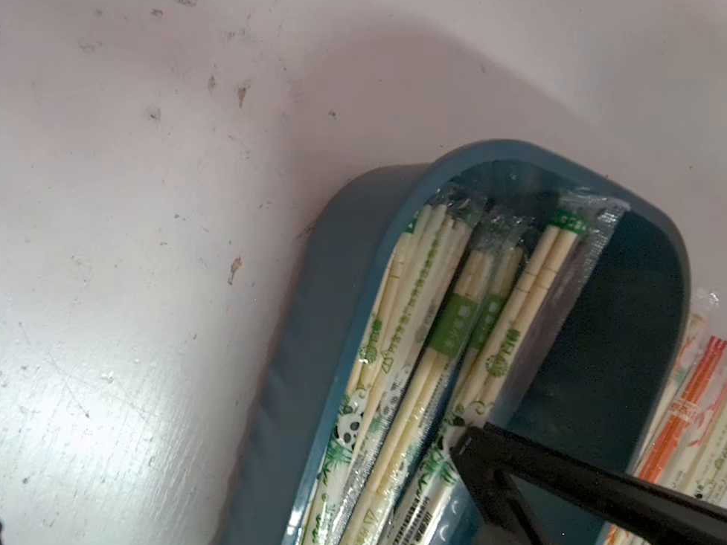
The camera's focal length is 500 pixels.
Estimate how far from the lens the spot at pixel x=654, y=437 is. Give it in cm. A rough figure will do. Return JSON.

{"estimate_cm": 39}

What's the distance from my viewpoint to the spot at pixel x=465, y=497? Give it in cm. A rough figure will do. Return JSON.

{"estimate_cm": 29}

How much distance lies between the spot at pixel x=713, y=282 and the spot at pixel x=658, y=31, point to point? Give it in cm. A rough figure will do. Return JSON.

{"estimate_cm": 16}

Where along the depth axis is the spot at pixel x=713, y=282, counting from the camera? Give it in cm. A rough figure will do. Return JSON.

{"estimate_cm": 38}

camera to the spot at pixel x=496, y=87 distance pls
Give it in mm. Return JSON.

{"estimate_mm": 247}

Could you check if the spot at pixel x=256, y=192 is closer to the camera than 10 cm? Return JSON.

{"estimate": false}

